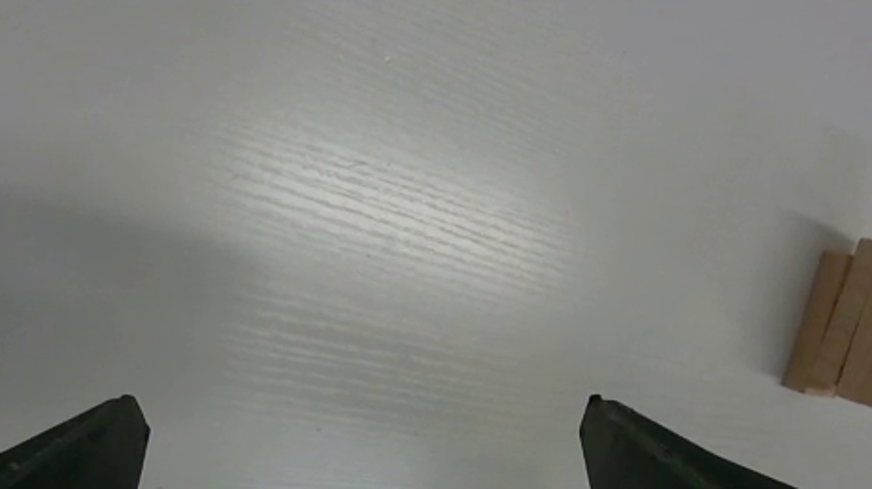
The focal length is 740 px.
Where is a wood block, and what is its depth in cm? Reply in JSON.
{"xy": [831, 270], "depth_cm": 37.3}
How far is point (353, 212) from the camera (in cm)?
27.8
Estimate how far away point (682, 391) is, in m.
0.363
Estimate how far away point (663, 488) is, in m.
0.108
